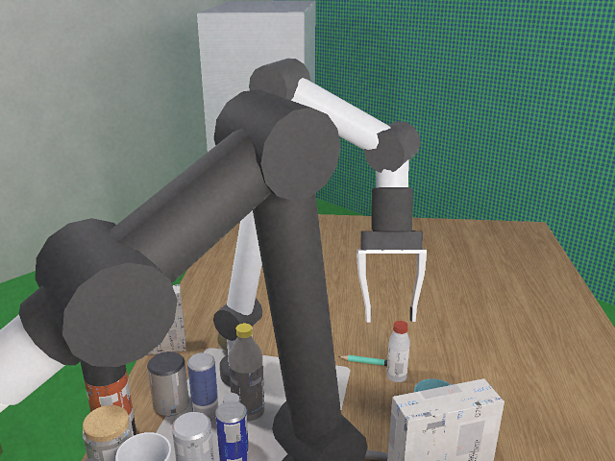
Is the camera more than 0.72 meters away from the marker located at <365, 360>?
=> Yes
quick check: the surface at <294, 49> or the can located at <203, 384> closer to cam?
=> The can located at <203, 384>
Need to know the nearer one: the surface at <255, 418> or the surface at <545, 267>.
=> The surface at <255, 418>
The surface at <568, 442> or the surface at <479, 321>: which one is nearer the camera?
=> The surface at <568, 442>
